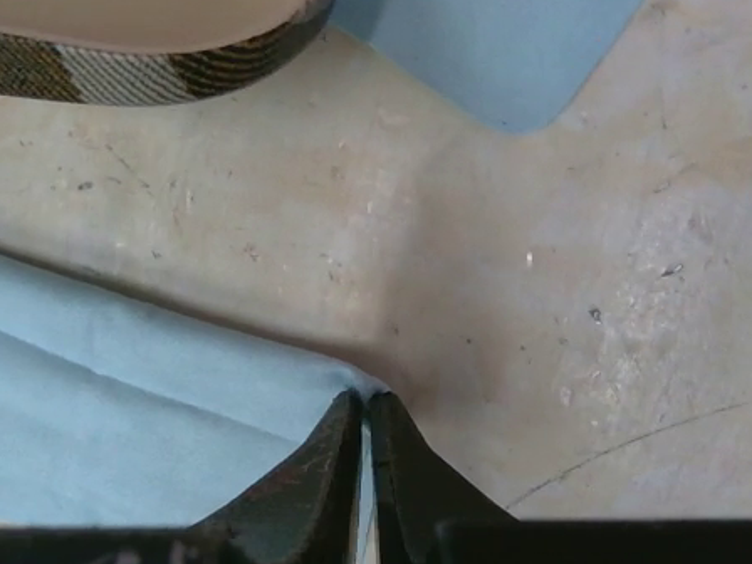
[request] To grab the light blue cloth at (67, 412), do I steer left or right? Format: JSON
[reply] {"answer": "left"}
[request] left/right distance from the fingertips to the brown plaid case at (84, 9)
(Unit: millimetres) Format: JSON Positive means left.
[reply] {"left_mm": 61}
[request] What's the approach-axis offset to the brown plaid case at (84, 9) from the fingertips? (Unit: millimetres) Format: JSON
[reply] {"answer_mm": 60}
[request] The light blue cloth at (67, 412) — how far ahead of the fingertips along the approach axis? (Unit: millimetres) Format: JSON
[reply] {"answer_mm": 6}
